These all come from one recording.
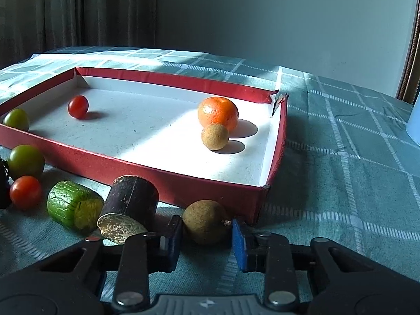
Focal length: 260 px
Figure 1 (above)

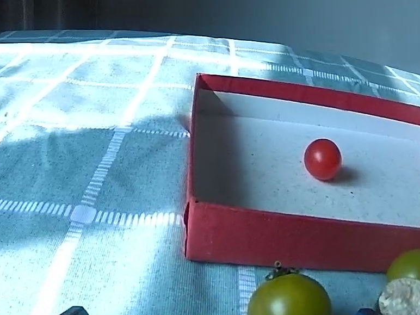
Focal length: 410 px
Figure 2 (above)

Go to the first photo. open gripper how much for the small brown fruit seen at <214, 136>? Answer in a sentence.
The small brown fruit seen at <214, 136> has a width of 2.6 cm.

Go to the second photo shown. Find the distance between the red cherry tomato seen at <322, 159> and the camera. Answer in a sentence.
Relative to the camera, the red cherry tomato seen at <322, 159> sits at a depth of 26.0 cm.

